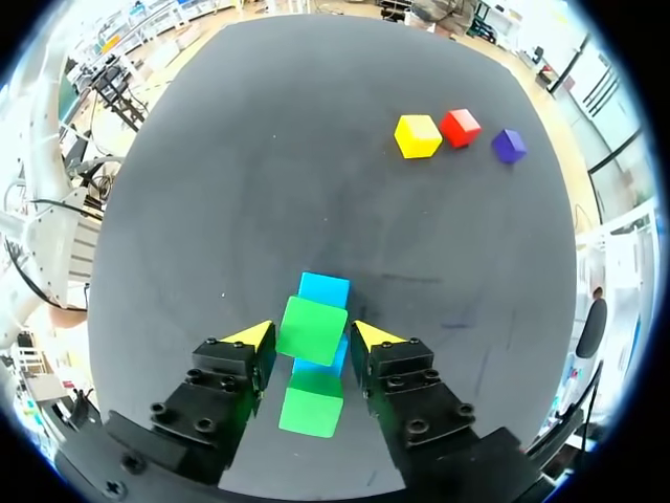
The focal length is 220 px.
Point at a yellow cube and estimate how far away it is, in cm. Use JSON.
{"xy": [417, 133], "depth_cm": 15.5}
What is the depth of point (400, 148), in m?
0.184
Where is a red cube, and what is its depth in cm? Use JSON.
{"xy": [459, 126], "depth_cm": 16.2}
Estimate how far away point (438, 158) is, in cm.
18.2
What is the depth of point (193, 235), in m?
0.175
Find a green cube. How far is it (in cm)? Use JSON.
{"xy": [312, 325], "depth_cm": 10.2}
